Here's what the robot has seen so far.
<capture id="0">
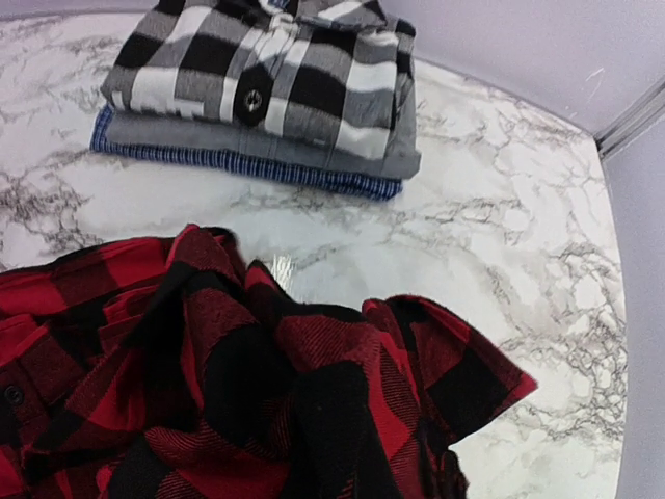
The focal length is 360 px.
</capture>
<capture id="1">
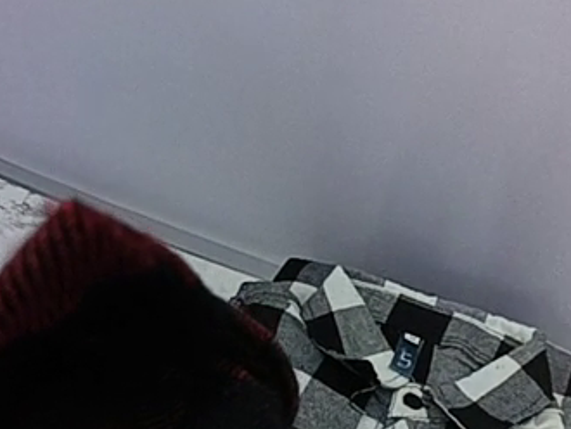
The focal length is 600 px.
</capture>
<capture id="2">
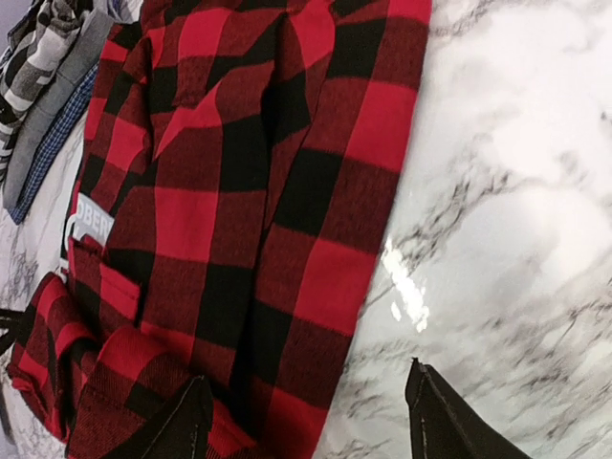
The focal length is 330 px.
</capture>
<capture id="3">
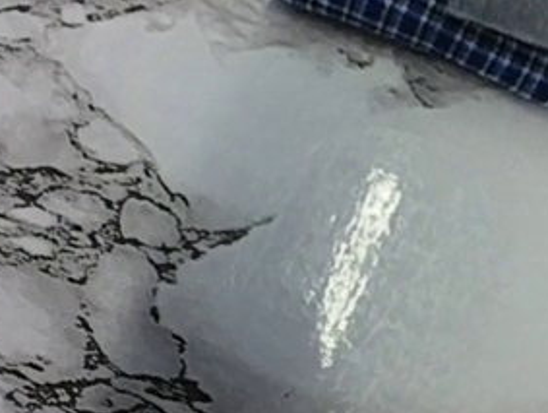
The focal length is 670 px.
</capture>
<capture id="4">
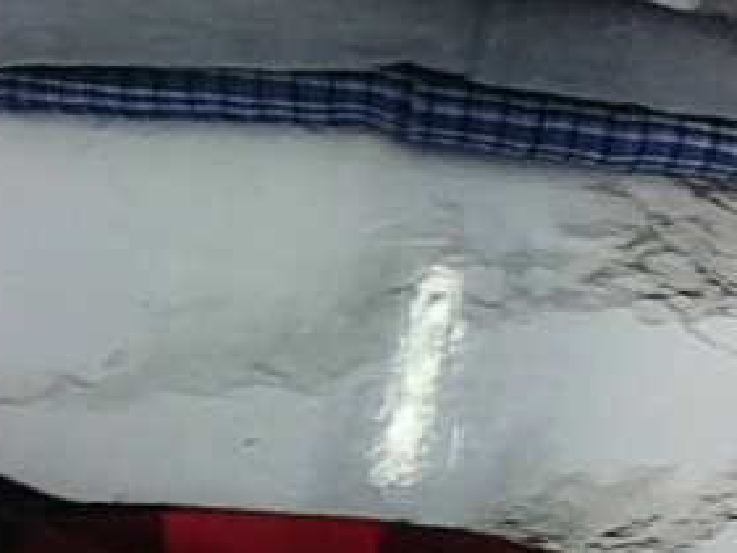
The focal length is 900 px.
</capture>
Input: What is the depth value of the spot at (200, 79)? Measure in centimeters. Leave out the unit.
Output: 17.8
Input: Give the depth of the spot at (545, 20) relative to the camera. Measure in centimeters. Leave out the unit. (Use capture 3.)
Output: 9.8
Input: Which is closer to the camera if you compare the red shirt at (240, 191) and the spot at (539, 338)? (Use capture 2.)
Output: spot at (539, 338)
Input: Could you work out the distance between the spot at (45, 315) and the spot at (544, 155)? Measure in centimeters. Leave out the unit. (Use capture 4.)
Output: 11.0
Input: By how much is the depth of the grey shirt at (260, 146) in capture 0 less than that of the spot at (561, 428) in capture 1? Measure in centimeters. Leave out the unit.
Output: 6.3
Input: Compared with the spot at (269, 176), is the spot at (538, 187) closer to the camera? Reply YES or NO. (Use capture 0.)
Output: NO
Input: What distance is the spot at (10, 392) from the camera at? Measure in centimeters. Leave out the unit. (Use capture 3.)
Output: 11.9
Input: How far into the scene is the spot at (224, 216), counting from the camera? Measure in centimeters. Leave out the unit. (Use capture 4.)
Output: 19.2
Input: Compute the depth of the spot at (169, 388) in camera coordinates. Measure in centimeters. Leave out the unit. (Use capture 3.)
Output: 11.9
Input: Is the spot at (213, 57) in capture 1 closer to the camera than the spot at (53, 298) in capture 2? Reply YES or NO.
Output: NO
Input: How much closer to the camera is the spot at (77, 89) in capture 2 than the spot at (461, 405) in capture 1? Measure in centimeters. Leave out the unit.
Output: 7.8
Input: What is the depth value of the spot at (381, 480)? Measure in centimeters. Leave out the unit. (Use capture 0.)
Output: 6.0
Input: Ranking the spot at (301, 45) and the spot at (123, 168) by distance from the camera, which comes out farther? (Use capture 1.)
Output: spot at (123, 168)
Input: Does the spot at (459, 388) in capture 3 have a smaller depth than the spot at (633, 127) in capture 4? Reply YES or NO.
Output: YES
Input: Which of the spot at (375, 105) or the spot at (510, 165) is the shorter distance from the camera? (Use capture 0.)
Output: spot at (375, 105)
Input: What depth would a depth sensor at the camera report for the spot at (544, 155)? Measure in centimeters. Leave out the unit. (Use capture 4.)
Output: 18.0
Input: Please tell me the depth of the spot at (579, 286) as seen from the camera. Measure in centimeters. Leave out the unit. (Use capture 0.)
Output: 32.3
